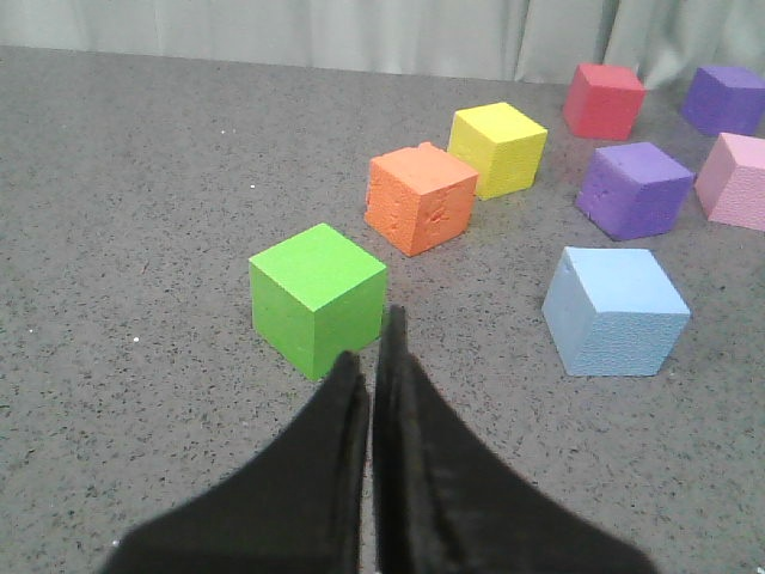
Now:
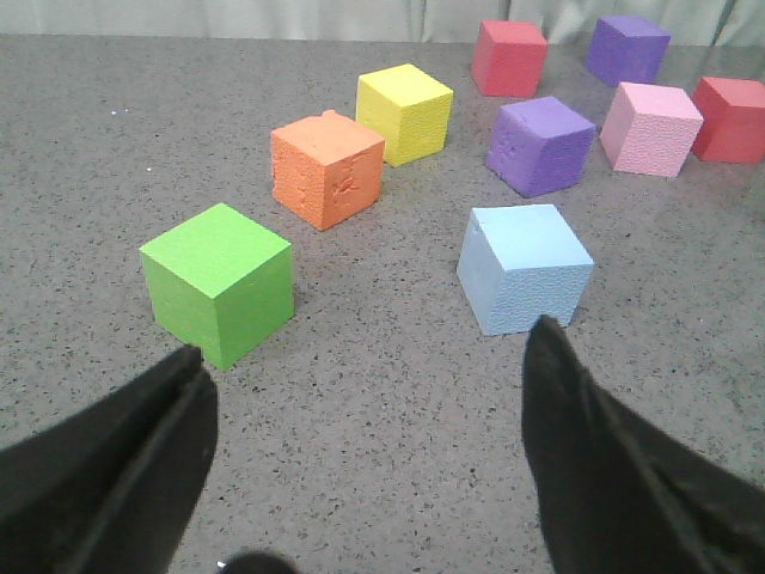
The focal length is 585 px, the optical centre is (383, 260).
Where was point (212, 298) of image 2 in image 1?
[312, 311]
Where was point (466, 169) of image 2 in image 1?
[554, 208]
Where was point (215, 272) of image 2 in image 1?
[317, 287]
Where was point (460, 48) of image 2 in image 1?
[552, 89]
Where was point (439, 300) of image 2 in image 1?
[523, 335]
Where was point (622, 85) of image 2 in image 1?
[722, 136]
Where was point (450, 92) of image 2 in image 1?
[544, 132]
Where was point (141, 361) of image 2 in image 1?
[239, 364]
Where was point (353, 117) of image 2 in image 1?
[446, 150]
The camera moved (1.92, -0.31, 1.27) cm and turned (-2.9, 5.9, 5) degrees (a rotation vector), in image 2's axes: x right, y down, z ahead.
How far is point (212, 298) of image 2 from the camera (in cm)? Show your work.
In image 1: (312, 311)
Lens distortion: small
With the camera's turn undone = (312, 311) rotated by (2.9, -5.9, -5) degrees = (254, 291)
Disparity in x = 254 - 212 = 42 px
Pixels from centre = 254 - 383 = -129 px
Depth = (focal length · move right - pixels from centre · move ahead) / disparity = (585 · 1.92 - (-129) · 1.27) / 42 = (1123.2 - (-163.83)) / 42 = 1287.03 / 42 = 30.6 cm
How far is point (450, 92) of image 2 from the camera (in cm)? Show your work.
In image 1: (544, 132)
Lens distortion: small
With the camera's turn undone = (544, 132) rotated by (2.9, -5.9, -5) degrees = (470, 93)
Disparity in x = 470 - 450 = 20 px
Pixels from centre = 470 - 383 = 87 px
Depth = (focal length · move right - pixels from centre · move ahead) / disparity = (585 · 1.92 - 87 · 1.27) / 20 = (1123.2 - 110.49) / 20 = 1012.71 / 20 = 50.6 cm
